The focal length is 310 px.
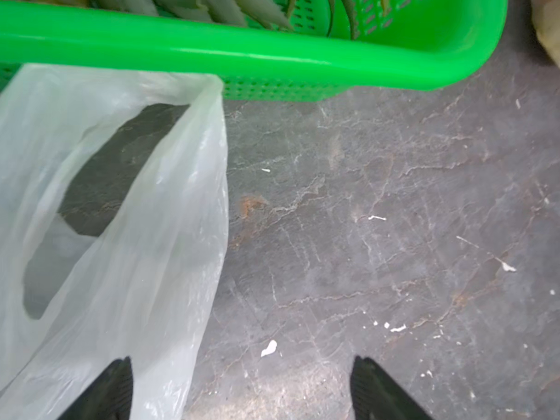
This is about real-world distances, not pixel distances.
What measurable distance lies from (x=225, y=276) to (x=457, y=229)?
19.5 cm

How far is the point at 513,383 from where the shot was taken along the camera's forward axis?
0.890 ft

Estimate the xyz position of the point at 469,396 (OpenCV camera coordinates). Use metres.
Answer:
(0.137, 0.128, 0.251)

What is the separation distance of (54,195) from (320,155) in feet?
0.55

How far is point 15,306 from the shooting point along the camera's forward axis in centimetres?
11.2

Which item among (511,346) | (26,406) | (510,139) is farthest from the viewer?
(510,139)

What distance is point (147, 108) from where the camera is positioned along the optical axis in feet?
0.58

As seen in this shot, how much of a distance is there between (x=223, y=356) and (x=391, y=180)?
169mm

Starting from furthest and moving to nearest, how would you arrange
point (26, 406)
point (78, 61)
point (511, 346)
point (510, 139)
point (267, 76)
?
point (510, 139), point (511, 346), point (26, 406), point (267, 76), point (78, 61)

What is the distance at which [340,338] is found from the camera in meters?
0.21

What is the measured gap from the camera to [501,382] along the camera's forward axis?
10.48 inches

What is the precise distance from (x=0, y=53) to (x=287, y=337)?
0.610 feet

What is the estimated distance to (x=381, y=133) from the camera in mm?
251

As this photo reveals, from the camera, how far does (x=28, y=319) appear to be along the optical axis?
117mm

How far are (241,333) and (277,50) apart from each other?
14.7 cm

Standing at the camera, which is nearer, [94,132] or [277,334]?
[94,132]

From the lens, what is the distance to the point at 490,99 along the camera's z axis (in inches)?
12.21

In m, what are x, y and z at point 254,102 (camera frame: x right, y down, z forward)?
(-0.018, -0.069, 0.208)

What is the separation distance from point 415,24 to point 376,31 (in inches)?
0.96

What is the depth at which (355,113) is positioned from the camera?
243mm

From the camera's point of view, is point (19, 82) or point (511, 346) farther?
point (511, 346)

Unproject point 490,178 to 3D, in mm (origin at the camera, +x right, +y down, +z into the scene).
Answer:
(181, -27, 295)

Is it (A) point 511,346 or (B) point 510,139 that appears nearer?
(A) point 511,346
